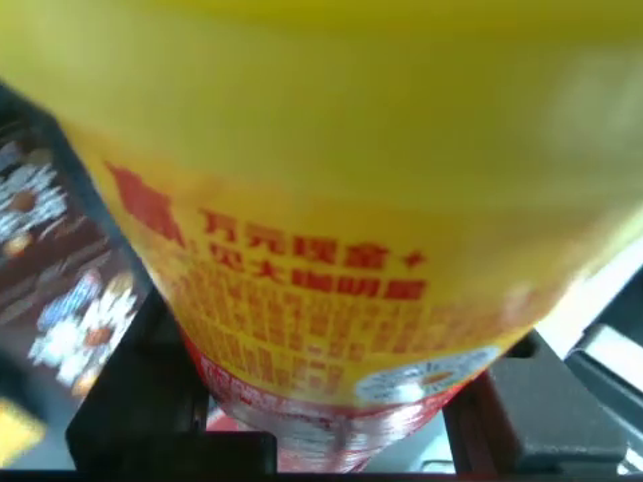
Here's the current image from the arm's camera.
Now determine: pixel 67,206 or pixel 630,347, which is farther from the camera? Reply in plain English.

Pixel 630,347 is further.

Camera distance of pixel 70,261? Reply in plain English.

It's 25.9 centimetres away.

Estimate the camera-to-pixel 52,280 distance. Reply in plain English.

About 25.1 centimetres.

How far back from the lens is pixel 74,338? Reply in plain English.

Somewhere near 28.0 centimetres.

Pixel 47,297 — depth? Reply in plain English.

That's 24.6 centimetres.

